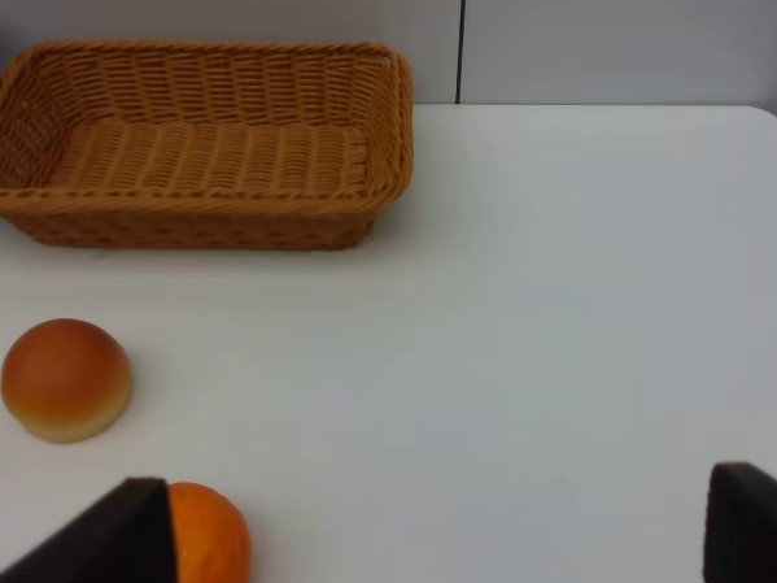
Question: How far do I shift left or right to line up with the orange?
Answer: 8.7 cm to the left or so.

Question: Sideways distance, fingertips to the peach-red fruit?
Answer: That's 17.8 cm to the left.

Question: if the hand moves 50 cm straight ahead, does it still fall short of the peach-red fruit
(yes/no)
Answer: No

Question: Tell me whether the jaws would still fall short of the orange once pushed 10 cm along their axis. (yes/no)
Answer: Yes

